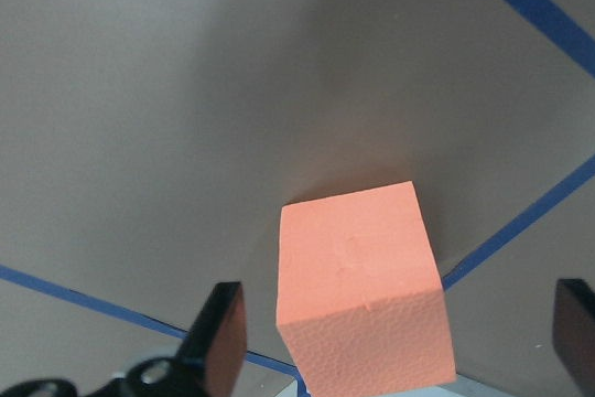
the orange cube at (360, 304) width across = 0.06 meters.
the orange cube at (360, 304) depth from viewpoint = 0.18 meters.
the orange cube at (360, 304) major axis length = 0.08 meters.
